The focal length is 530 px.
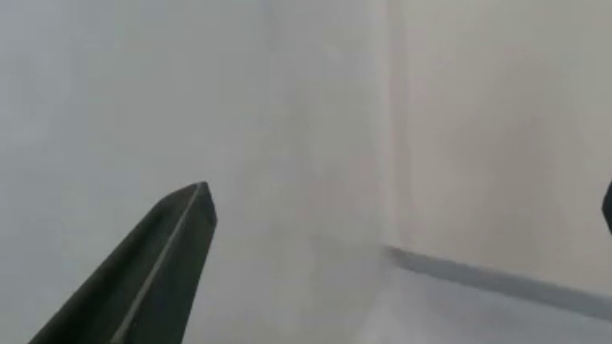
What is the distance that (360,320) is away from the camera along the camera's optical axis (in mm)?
848

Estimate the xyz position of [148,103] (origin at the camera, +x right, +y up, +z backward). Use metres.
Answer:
(-0.110, 0.048, -0.398)

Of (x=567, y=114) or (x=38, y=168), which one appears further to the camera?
(x=567, y=114)

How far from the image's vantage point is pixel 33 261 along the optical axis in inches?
13.28

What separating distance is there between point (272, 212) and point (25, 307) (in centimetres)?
26.7

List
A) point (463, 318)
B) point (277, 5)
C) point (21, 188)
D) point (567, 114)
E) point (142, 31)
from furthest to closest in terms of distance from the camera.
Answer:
point (463, 318) > point (567, 114) > point (277, 5) > point (142, 31) > point (21, 188)

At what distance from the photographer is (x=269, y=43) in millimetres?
511

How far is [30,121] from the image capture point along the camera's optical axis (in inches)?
12.77

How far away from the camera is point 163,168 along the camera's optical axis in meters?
0.42

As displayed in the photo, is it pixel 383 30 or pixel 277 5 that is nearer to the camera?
pixel 277 5

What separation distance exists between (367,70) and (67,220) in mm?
440

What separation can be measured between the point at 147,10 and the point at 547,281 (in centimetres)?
68.9

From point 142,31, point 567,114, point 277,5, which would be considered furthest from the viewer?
point 567,114

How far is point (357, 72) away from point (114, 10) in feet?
1.16

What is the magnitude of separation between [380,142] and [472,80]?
171 mm

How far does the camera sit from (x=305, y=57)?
564 mm

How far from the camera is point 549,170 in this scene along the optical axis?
2.210 feet

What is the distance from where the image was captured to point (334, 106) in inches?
25.02

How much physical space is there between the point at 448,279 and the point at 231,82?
0.64 meters

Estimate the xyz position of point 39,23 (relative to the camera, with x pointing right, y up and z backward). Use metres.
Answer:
(-0.147, 0.082, -0.323)

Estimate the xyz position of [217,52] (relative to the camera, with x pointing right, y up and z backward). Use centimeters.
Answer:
(-7.1, 9.6, -45.5)

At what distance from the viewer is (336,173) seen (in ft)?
2.21

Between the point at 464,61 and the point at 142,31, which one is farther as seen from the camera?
the point at 464,61
